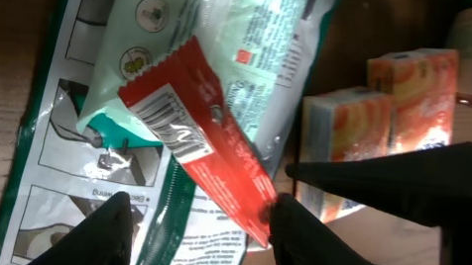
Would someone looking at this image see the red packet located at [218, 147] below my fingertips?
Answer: no
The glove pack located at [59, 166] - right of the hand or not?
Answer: no
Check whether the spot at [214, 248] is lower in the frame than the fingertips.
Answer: yes
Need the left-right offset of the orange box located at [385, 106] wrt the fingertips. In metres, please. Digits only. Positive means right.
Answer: 0.109
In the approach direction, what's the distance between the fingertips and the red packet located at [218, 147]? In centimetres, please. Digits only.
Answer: 2.9
